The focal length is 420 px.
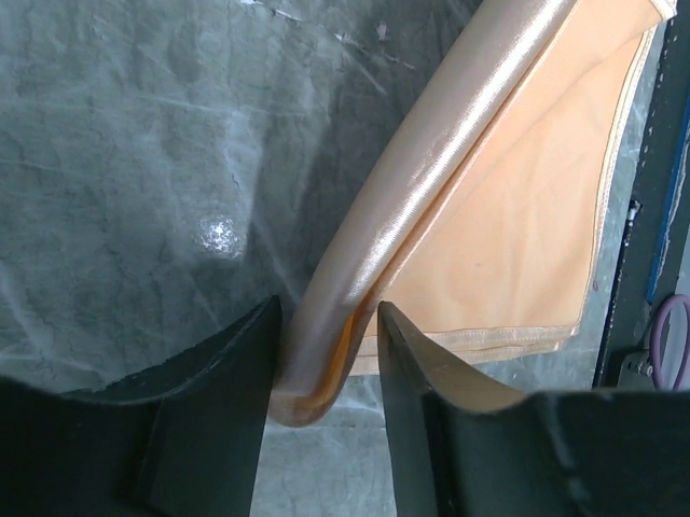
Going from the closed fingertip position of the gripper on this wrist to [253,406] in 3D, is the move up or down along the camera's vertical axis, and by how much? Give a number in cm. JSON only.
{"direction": "down", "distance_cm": 1.9}

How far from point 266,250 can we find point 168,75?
0.061 m

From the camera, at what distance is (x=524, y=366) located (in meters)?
0.265

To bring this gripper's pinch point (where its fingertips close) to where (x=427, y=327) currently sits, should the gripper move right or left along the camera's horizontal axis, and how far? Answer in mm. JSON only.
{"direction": "right", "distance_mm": 45}

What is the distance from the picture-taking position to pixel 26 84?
0.103 meters

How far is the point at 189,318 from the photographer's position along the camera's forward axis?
13.6cm

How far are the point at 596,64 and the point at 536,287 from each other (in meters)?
0.132

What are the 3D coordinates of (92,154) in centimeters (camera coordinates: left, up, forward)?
(6.8, 2.9, 11.3)

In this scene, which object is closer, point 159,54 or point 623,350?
point 159,54

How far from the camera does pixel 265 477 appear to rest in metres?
0.164

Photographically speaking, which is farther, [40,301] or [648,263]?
[648,263]

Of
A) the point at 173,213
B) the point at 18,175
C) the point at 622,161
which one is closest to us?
the point at 18,175

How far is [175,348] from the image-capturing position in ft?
0.443

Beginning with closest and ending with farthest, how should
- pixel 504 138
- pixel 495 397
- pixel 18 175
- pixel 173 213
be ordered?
pixel 495 397, pixel 18 175, pixel 173 213, pixel 504 138

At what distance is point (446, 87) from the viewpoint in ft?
0.391

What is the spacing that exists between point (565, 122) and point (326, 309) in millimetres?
194

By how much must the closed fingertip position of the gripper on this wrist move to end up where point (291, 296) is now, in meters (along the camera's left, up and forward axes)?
(0.013, 0.004, 0.008)

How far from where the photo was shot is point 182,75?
0.404ft

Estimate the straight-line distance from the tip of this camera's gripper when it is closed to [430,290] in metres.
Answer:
0.066

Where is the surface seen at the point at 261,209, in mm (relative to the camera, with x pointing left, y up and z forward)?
(28, 18, 144)

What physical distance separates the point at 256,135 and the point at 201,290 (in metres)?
0.054

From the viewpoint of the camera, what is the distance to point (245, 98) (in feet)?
0.442

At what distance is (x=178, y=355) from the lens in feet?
0.304

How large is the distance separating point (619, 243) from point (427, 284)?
8.32 inches

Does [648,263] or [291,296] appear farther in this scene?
[648,263]

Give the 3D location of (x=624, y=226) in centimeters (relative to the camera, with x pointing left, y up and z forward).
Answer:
(-21.4, 2.6, 31.8)
